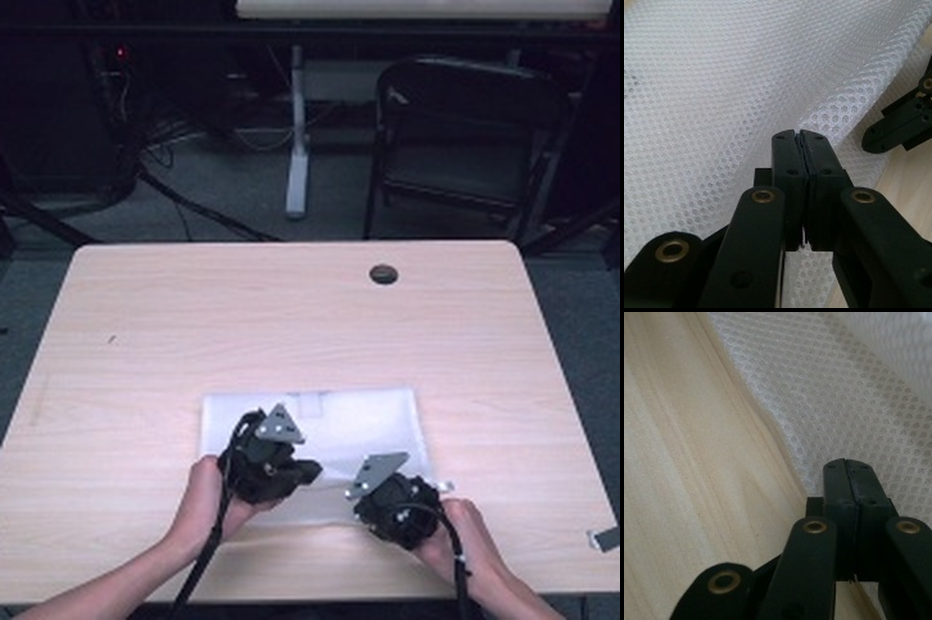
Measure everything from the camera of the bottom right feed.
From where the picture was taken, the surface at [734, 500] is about 4.5 inches away.
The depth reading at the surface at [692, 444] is 4.8 inches.
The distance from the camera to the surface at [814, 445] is 4.6 inches.
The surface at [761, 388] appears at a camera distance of 4.9 inches.
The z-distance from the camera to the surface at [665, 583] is 4.3 inches.
